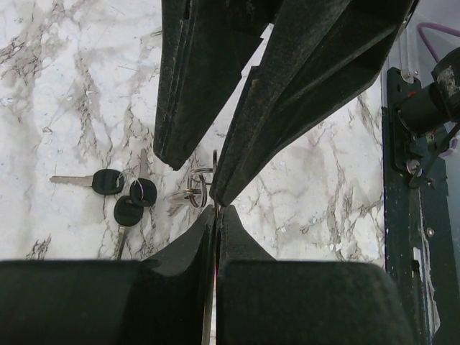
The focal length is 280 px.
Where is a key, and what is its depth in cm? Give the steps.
Location: (108, 181)
Opposite edges: (52, 182), (123, 182)
Size in the image = 123 - 52 = 71 px
Real size ~ 6.3 cm
Depth = focal length * real size / size in the image = 280 * 6.3 / 71 = 24.8 cm
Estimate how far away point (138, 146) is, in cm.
29.5
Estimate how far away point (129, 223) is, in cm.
26.4
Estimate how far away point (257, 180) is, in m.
0.332
